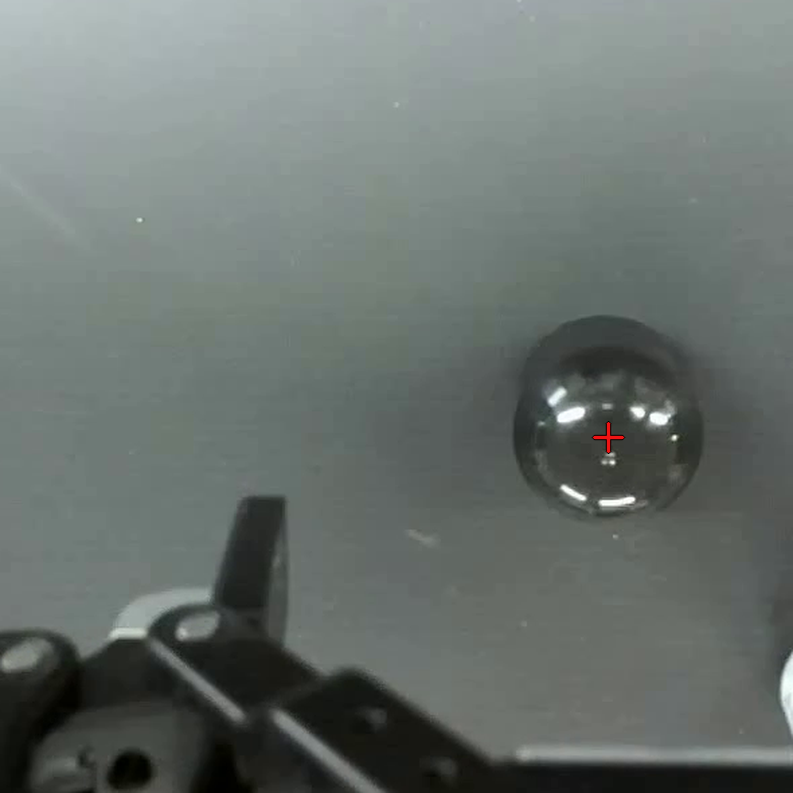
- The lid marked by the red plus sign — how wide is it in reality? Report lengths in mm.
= 51
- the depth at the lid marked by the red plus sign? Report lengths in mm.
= 265
